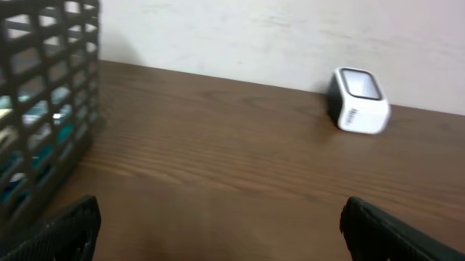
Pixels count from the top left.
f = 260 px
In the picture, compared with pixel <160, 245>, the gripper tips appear higher.
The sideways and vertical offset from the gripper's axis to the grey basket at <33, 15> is 126 millimeters to the left and 61 millimeters up.
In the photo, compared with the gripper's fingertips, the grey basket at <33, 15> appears higher.
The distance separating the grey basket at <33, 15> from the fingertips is 181 millimeters.
